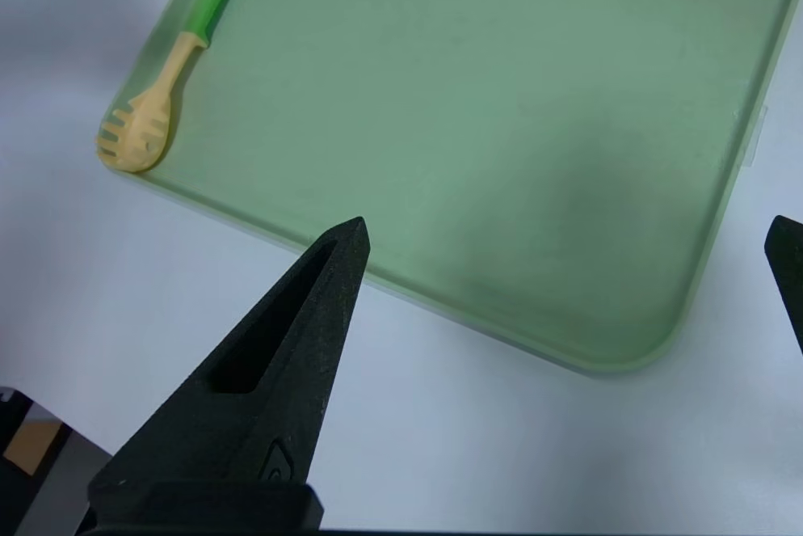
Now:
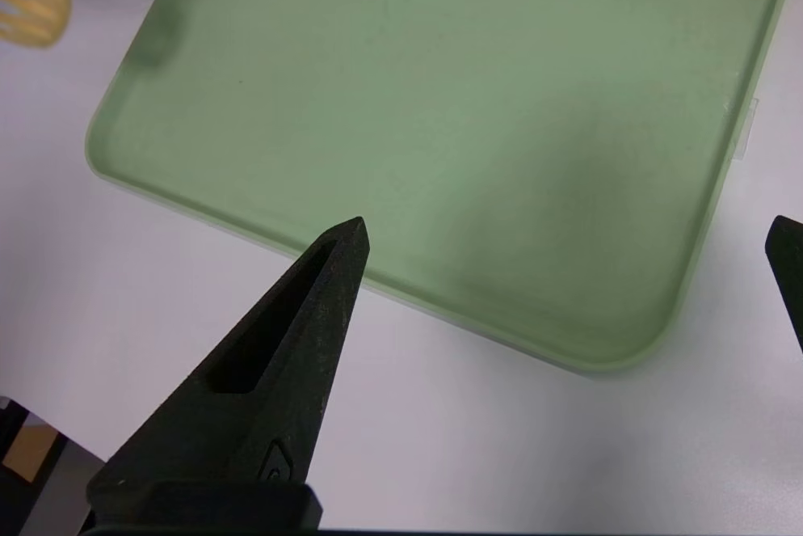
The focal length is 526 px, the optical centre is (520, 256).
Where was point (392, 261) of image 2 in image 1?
[398, 259]
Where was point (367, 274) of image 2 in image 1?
[372, 273]
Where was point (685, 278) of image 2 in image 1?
[691, 282]
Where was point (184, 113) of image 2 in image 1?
[197, 110]
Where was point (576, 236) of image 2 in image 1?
[583, 238]
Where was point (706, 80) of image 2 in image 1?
[715, 87]
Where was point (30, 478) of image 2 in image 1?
[31, 471]
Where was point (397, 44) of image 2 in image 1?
[410, 47]
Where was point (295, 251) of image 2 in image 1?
[301, 248]
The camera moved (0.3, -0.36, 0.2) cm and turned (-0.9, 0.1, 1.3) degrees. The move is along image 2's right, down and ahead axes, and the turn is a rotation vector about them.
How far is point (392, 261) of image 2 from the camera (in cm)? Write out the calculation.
Same point in image 1: (398, 259)
Lens distortion: small
Without the rotation = (398, 259) rotated by (0.9, -0.1, -1.3) degrees = (397, 254)
Shift in y = 254 - 261 = -7 px, too small to triangulate
Depth: about 26.4 cm
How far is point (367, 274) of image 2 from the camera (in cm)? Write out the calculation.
Same point in image 1: (372, 273)
Lens distortion: small
Without the rotation = (372, 273) rotated by (0.9, -0.1, -1.3) degrees = (371, 268)
Shift in y = 268 - 274 = -6 px, too small to triangulate
Depth: about 26.5 cm
